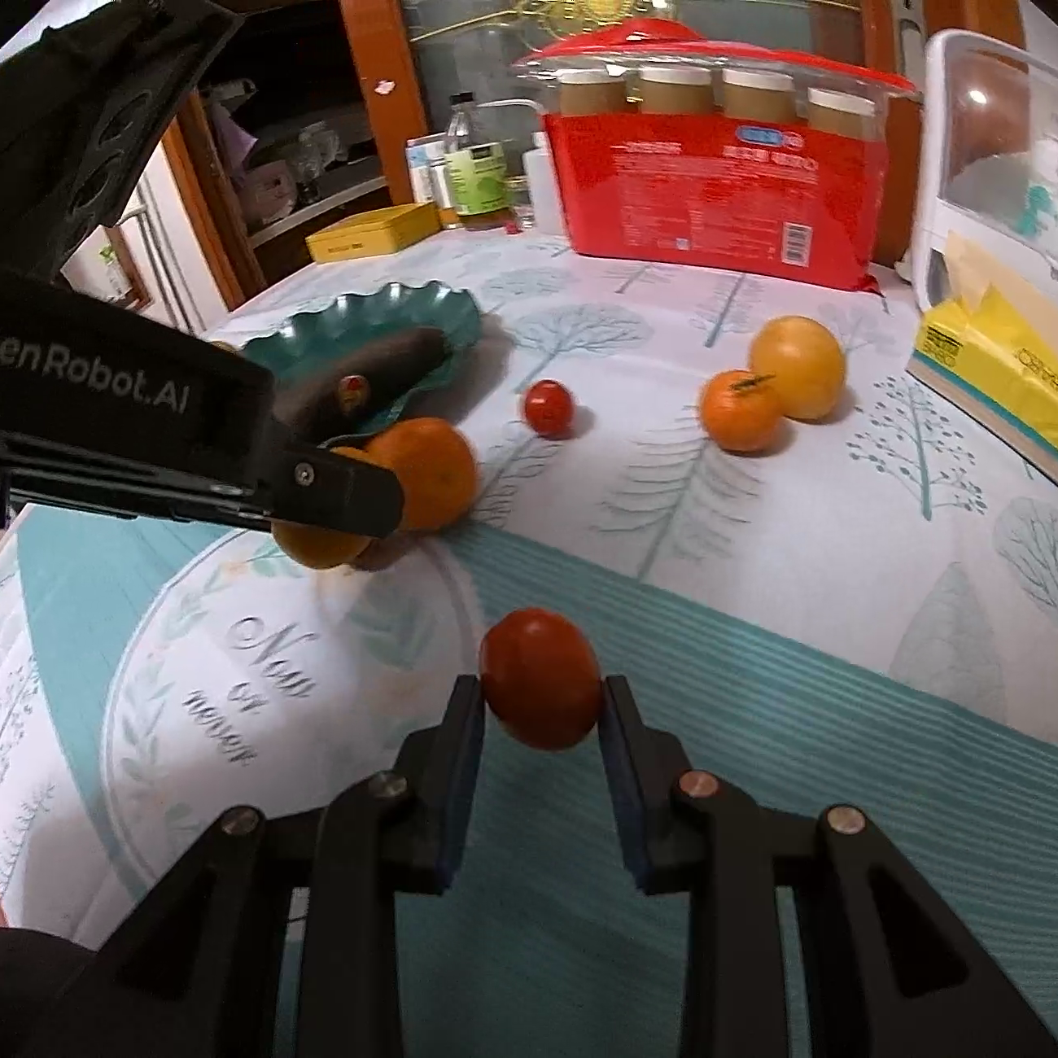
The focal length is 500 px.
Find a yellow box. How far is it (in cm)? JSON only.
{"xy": [391, 229], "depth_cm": 51.0}
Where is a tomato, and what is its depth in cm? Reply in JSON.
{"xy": [539, 674], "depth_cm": 11.3}
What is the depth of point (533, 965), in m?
0.106
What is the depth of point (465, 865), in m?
0.128
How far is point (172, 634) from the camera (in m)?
0.198
